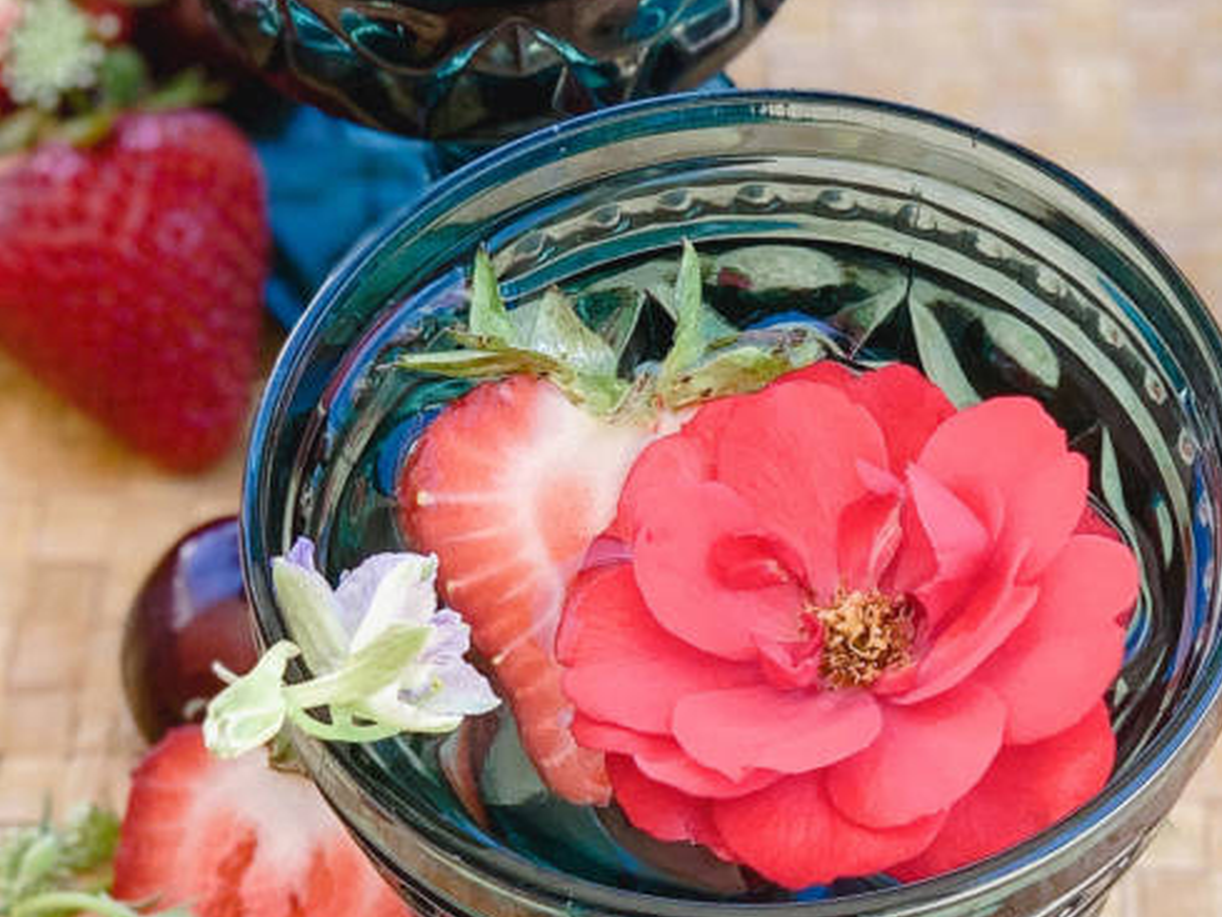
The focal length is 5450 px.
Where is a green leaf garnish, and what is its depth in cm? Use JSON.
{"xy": [68, 890], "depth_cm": 53.0}
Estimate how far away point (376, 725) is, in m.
0.447
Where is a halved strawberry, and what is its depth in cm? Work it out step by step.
Pixel: (553, 473)
Endpoints: (523, 743), (685, 246)
Size in pixels = sqrt((685 - 523)^2 + (743 - 246)^2) = 523 px
Real size: about 4.6 cm
Distance from the camera = focal length * real size / size in pixels = 5450 * 4.6 / 523 = 47.9 cm
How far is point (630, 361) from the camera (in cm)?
49.3
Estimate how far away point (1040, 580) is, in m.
0.462
